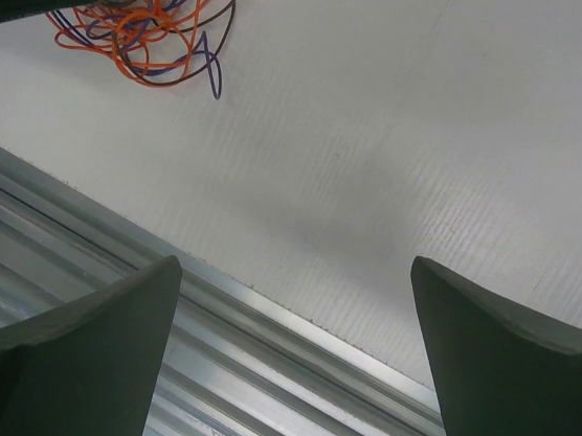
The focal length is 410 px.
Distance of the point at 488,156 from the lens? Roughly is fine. 25 centimetres
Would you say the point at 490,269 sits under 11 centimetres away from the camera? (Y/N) N
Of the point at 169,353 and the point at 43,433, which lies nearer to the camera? the point at 43,433
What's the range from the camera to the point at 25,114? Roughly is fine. 29 centimetres
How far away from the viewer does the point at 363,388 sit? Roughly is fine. 27 centimetres
